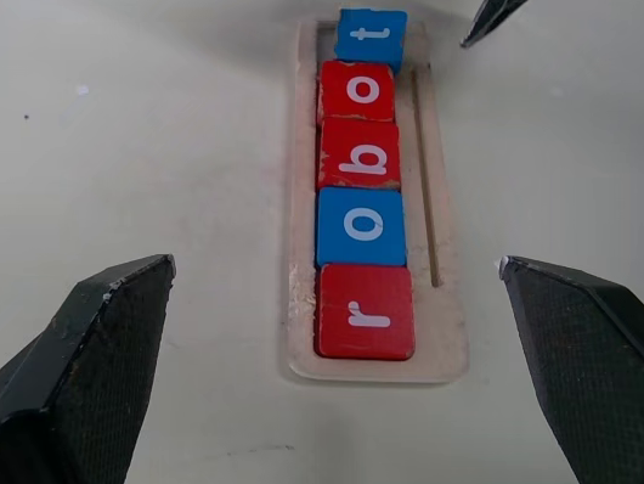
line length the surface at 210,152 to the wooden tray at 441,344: 11.3 cm
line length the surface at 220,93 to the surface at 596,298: 17.0 cm
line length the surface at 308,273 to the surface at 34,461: 11.7 cm
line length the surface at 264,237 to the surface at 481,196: 8.6 cm
